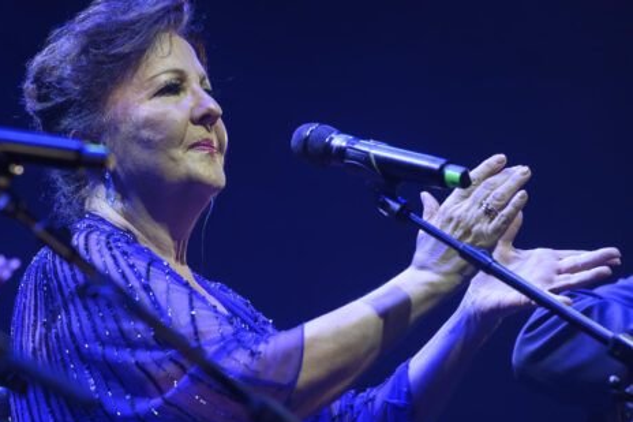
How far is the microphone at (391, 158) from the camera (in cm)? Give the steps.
Opposite edges: (291, 135), (468, 186)
Physical size across the line of sight ≈ 19.9 cm
Apparent size = sqrt((468 - 291)^2 + (186 - 135)^2) = 184 px
Focal length ≈ 4150 px
Depth = focal length * physical size / apparent size = 4150 * 19.9 / 184 = 448.8 cm
